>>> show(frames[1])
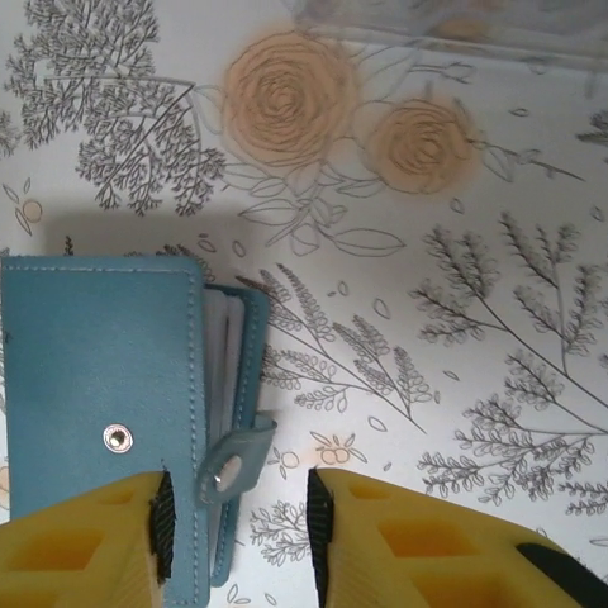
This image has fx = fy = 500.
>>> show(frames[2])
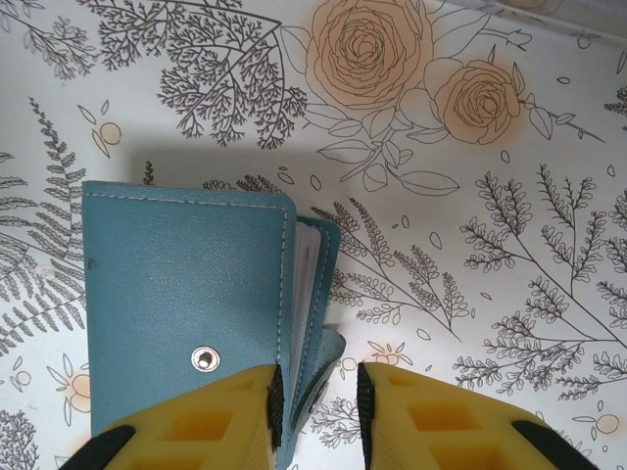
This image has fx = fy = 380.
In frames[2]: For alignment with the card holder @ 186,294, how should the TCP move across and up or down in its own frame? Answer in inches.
Left 1.6 in / up 0.3 in.
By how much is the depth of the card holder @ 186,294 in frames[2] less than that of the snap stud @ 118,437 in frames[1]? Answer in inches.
1.1 in.
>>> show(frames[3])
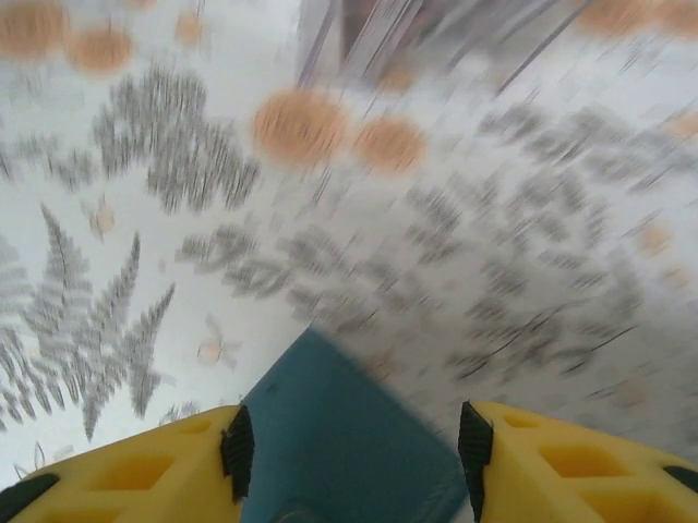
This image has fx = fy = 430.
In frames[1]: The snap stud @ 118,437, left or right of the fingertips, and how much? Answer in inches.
Left 1.4 in.
